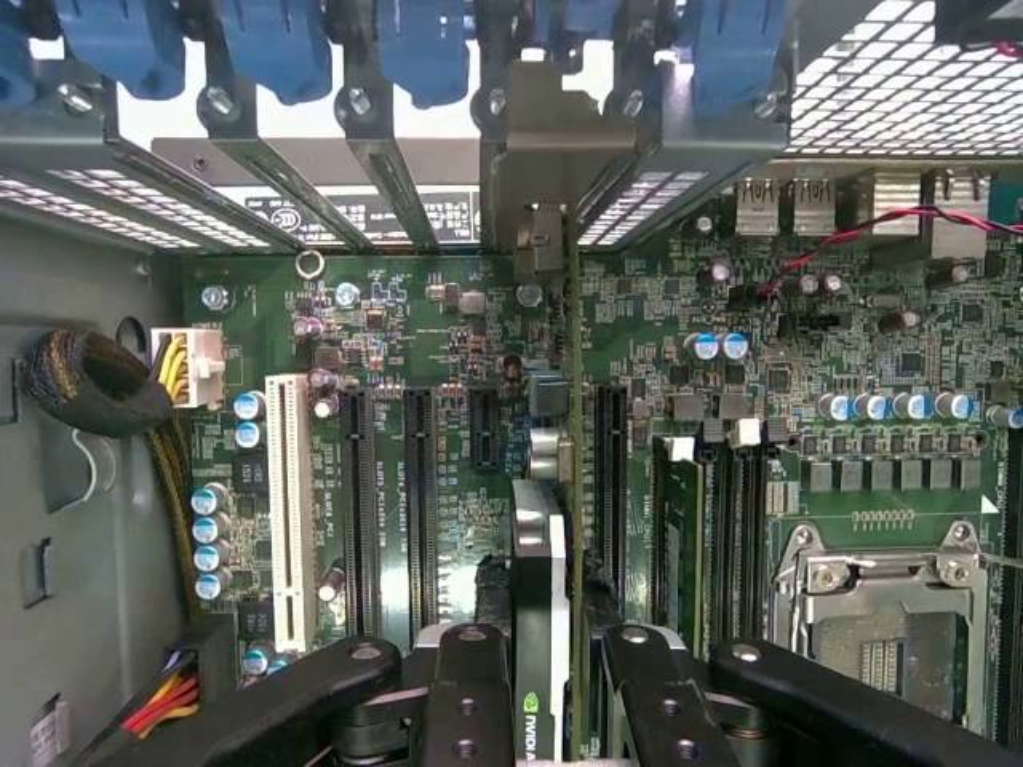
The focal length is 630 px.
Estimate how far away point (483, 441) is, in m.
0.203
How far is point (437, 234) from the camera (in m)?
0.183
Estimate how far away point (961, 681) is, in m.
0.217
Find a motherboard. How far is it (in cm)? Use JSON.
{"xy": [801, 446], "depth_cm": 21.1}
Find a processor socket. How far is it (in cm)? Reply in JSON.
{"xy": [892, 619], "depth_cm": 21.3}
